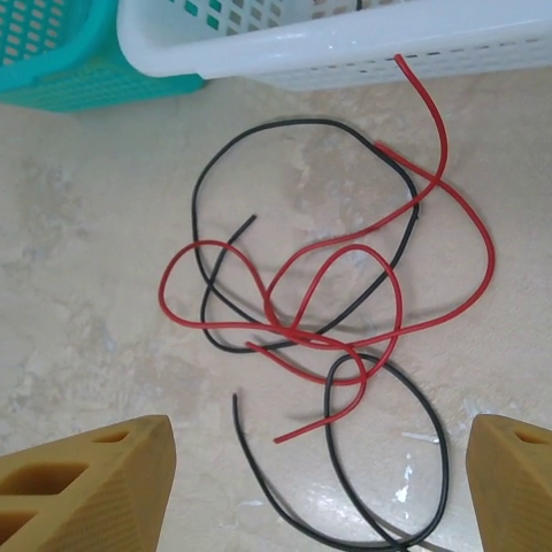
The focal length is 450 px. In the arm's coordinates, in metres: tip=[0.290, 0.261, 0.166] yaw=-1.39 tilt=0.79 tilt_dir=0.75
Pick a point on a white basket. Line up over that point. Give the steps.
White basket: at (296, 45)
Spot straight below the gripper: (469, 388)
Error right in the picture ≈ -0.035 m
Error up in the picture ≈ 0.131 m
Picture right, in the arm's axes = (cos(yaw), sin(yaw)) = (cos(-1.39), sin(-1.39)) = (0.180, -0.984)
Picture up, in the arm's axes = (-sin(yaw), cos(yaw)) = (0.984, 0.180)
Move = error right × picture right + error up × picture up = -0.035 × (0.180, -0.984) + 0.131 × (0.984, 0.180) = (0.123, 0.058) m
New position = tip + move = (0.290, 0.261) + (0.123, 0.058) = (0.413, 0.319) m
Length of the move = √(0.123² + 0.058²) = 0.136 m
Already lined up (within 0.02 m)? 0.136 ≥ 0.02, so no
